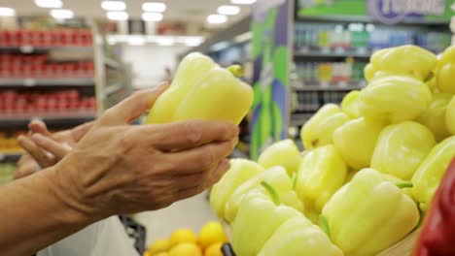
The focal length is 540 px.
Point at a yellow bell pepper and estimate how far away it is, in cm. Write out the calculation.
Location: (202, 94)
Edges: (157, 99), (252, 89)
Size in pixels = √((252 − 157)² + (99 − 89)²) = 96 px
Physical size ≈ 9.5 cm
Depth = focal length × physical size ÷ size in pixels = 540 × 9.5 ÷ 96 = 53.4 cm
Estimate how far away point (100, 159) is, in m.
0.471
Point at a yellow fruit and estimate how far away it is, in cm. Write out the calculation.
Location: (395, 99)
Edges: (359, 104), (431, 95)
Size in pixels = √((431 − 359)² + (104 − 95)²) = 73 px
Physical size ≈ 8.1 cm
Depth = focal length × physical size ÷ size in pixels = 540 × 8.1 ÷ 73 = 59.9 cm
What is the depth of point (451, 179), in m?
0.367
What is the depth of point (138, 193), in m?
0.479
